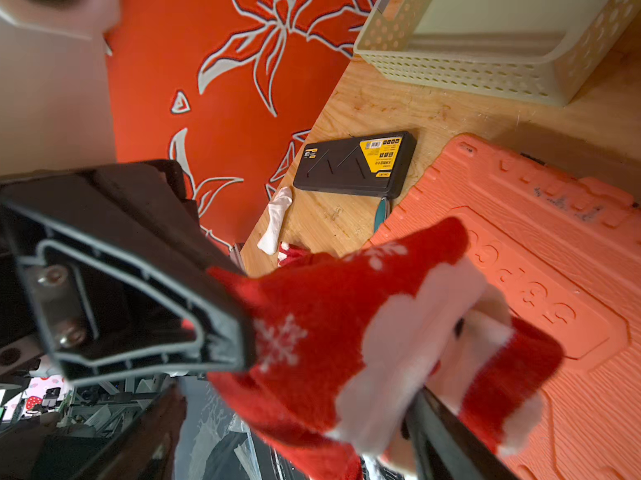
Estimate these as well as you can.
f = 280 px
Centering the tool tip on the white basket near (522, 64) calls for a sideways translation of 198 millimeters right.
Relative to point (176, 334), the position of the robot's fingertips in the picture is lower.
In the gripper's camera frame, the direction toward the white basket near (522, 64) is up.
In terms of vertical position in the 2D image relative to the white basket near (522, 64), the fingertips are further down.
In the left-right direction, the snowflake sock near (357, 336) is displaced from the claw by 17 millimeters right.
